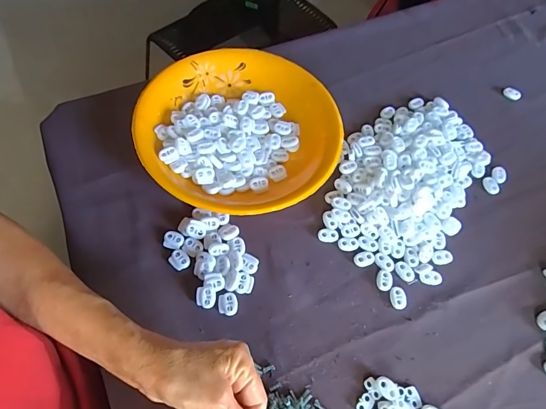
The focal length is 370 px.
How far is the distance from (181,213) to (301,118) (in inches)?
7.82

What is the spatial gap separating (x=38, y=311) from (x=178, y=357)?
115mm

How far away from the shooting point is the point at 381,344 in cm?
38.0

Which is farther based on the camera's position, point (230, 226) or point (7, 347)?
point (230, 226)

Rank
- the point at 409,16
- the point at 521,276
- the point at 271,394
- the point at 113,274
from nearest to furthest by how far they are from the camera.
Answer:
the point at 271,394, the point at 113,274, the point at 521,276, the point at 409,16

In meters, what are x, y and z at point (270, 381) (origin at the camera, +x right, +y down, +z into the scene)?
(-0.003, 0.166, 0.348)

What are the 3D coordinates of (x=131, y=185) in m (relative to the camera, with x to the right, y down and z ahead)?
(-0.166, -0.023, 0.423)

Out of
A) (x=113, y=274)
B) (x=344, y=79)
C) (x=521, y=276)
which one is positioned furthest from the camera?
(x=344, y=79)

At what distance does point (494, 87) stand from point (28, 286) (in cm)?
64.6

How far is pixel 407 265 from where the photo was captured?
421 millimetres

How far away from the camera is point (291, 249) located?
41.4cm

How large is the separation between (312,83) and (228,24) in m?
0.476

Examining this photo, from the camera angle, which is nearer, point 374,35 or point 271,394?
point 271,394

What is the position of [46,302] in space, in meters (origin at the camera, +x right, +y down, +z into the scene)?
(-0.172, 0.075, 0.267)

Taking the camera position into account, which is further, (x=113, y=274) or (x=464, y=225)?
(x=464, y=225)

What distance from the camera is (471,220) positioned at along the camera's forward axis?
0.462 m

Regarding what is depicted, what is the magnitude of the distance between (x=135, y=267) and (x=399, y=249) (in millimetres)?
289

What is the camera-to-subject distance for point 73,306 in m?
0.266

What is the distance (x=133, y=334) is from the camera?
26.3cm

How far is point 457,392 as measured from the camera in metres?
0.369

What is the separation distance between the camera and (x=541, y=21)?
66.6 cm

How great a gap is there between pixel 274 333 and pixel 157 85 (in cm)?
32.6

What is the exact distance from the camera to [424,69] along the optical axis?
1.902 feet
